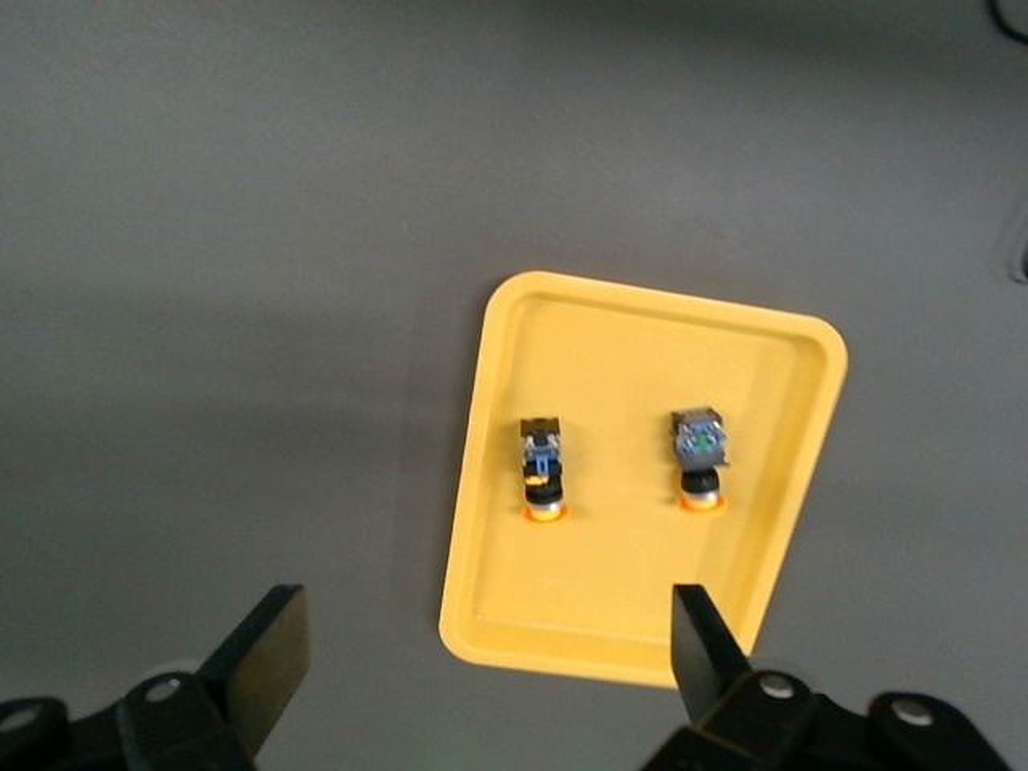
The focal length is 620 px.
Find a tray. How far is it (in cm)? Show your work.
Location: (643, 346)
Edge pixels: (462, 460), (799, 512)
Span in pixels = √((799 - 462)² + (512 - 460)²) = 341 px
Real span ≈ 26.7 cm
Depth = focal length · real span / span in pixels = 620 · 26.7 / 341 = 48.5 cm
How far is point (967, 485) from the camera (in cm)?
51.2
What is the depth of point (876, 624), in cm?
55.1
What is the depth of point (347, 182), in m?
0.43
